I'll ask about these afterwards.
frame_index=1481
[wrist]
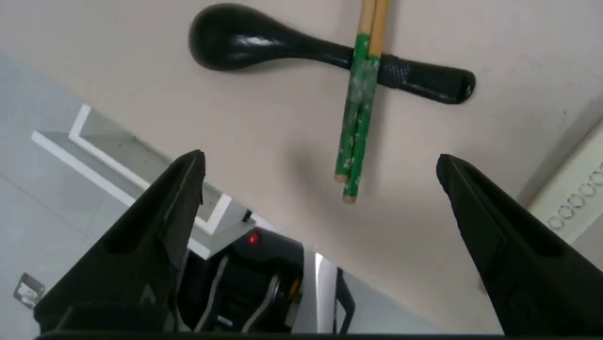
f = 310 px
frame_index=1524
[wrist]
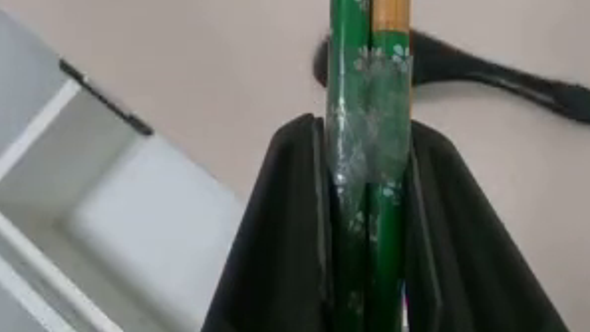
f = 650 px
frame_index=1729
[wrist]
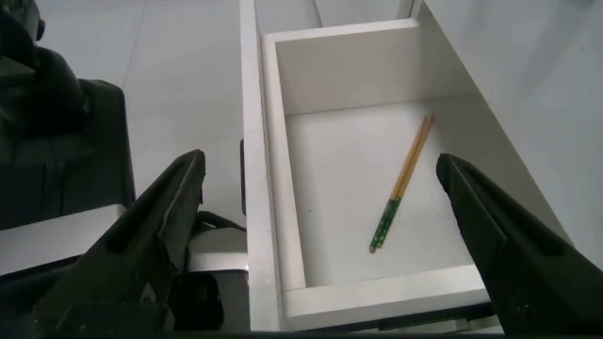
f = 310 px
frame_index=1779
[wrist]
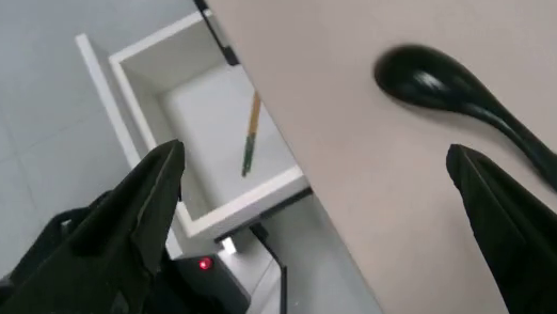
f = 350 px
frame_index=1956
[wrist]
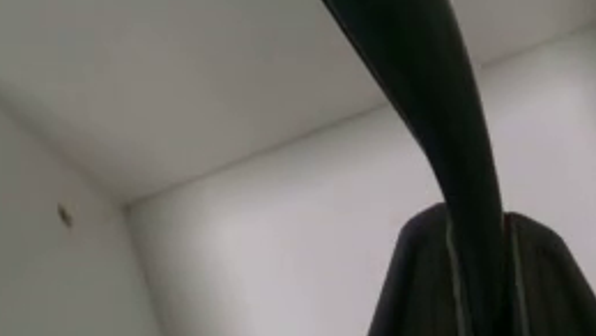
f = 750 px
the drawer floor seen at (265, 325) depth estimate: 0.284 metres
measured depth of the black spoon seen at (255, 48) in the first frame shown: 0.174 metres
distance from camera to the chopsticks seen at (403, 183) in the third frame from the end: 0.402 metres
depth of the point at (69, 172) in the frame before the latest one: 1.120 metres
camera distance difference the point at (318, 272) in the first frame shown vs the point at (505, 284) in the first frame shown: 0.685 metres
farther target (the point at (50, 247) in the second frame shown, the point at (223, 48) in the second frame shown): the point at (50, 247) in the second frame shown
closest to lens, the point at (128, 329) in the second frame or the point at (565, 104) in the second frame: the point at (565, 104) in the second frame
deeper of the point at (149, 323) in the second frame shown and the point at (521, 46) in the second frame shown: the point at (149, 323) in the second frame shown
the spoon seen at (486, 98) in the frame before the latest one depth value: 0.195 metres
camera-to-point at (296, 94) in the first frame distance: 0.185 metres
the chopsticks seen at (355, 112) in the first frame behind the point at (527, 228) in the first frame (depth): 0.073 metres
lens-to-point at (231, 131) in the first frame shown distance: 0.191 metres
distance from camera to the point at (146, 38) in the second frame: 0.343 metres
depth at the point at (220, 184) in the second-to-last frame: 0.621 metres
